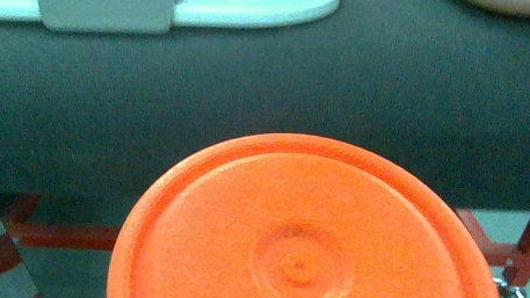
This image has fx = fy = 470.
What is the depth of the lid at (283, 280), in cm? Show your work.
Real size ≈ 5.2 cm
Edges: (109, 280), (491, 280)
Size in the image = 491 - 109 = 382 px
Distance from the camera = focal length × real size / size in the image = 470 × 5.2 / 382 = 6.4 cm
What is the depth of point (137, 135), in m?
0.197
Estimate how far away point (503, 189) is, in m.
0.212
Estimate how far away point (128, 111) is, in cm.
19.5
